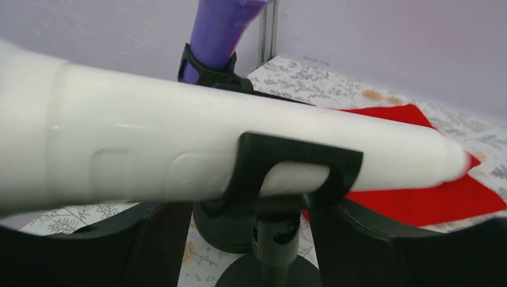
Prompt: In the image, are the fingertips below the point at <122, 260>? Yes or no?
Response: no

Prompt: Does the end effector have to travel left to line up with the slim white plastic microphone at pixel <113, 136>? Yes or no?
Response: yes

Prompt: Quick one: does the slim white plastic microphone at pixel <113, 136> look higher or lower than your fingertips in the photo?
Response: higher

